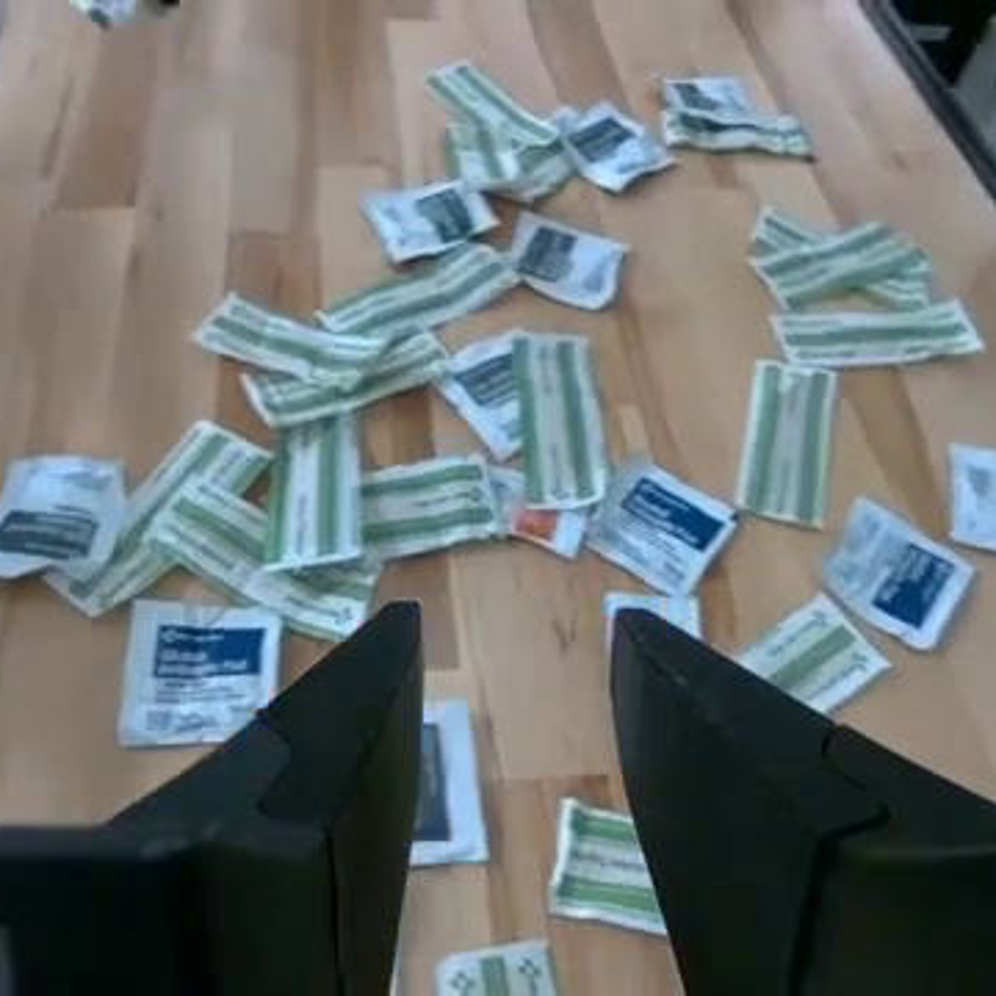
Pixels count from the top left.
Would the centre of the photo get closer to the white packet near (897,579) if the white packet near (897,579) were nudged slightly leftward?
=> Yes.
Compared with the left side of the image, does the right side show more or less of the white packet near (897,579)?
=> More.
